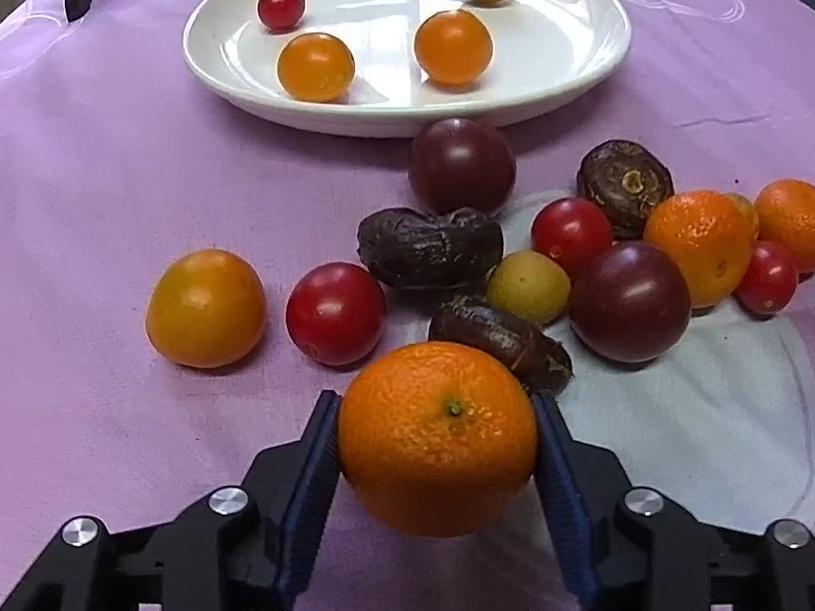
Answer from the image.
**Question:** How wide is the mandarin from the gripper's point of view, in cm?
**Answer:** Approximately 4.2 cm.

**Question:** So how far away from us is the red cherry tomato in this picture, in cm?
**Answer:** Approximately 26.8 cm.

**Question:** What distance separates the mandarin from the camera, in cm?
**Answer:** Approximately 9.5 cm.

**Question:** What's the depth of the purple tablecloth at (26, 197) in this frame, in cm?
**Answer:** Approximately 20.0 cm.

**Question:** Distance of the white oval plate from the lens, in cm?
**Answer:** Approximately 20.0 cm.

